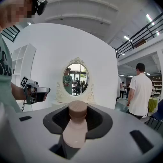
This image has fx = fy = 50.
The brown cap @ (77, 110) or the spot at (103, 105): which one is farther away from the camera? The spot at (103, 105), it's more distant.
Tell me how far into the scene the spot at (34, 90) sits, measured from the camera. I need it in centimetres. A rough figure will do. I'd say 18 cm.
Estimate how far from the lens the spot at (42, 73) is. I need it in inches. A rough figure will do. 28 in, roughly.
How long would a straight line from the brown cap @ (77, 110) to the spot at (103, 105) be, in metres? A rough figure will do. Close to 1.03 m.
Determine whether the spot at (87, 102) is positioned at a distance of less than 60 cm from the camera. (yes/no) no
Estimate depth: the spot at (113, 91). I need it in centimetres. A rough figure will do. Around 93 cm.
